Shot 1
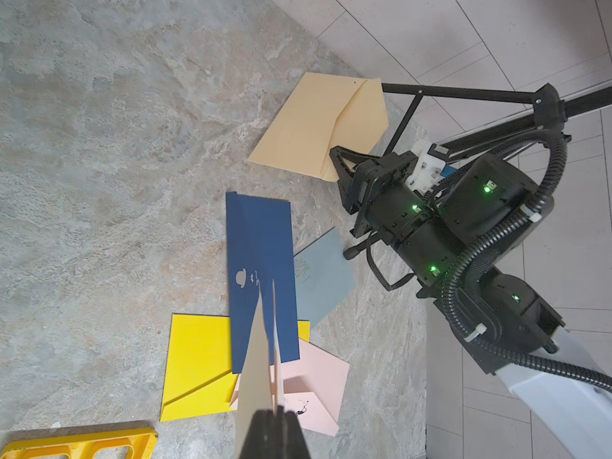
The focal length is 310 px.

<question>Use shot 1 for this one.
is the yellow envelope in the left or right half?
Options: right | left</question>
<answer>left</answer>
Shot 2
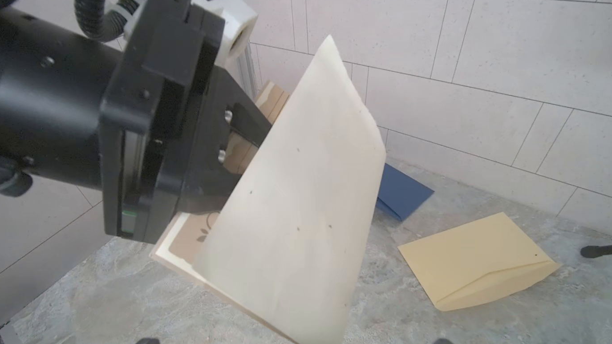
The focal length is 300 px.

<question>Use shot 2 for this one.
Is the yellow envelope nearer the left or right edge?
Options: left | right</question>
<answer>right</answer>
